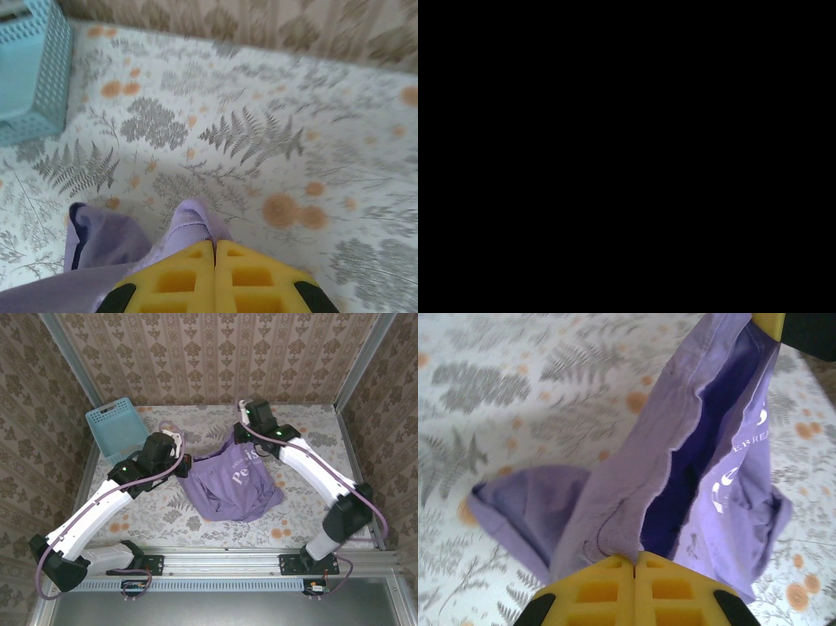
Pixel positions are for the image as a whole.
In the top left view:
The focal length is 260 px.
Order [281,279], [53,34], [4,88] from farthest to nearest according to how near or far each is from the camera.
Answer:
[4,88]
[53,34]
[281,279]

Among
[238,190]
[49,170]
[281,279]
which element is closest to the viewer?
[281,279]

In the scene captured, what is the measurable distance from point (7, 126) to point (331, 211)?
496 millimetres

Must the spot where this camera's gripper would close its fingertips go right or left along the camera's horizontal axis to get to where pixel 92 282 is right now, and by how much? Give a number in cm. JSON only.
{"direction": "left", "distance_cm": 10.8}

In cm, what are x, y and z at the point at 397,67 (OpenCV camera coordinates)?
(30.4, -14.5, 41.1)

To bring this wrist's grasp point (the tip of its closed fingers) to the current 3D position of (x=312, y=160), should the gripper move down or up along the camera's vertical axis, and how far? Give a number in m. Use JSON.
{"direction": "up", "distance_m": 0.030}

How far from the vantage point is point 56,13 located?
1.608ft

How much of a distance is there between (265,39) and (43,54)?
38.3 cm

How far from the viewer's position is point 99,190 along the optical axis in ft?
1.28

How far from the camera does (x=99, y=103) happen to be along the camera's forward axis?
46.3cm

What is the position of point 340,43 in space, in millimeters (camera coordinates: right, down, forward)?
(213, -186, 414)

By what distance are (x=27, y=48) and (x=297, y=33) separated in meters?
0.57

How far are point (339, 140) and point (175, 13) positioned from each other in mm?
378

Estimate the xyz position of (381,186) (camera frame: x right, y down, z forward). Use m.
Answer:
(0.222, 0.039, 0.327)

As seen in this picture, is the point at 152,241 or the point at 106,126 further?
the point at 106,126

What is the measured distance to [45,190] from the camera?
0.40 m

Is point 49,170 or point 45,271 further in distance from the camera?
point 49,170

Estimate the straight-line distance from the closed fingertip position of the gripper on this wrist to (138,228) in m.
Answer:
0.27

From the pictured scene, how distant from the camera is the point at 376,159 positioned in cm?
34.3

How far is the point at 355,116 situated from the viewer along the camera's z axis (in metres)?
0.37

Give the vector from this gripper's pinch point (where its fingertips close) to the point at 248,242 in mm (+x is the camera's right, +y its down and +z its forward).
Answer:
(46, 74, 232)

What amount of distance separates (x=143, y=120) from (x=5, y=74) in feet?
1.17

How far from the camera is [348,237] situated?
0.31m

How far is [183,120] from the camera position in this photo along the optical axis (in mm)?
418

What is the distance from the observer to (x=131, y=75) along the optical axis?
18.89 inches

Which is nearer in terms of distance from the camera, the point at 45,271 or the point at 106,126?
the point at 45,271

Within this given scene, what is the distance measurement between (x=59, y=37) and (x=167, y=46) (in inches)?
8.12
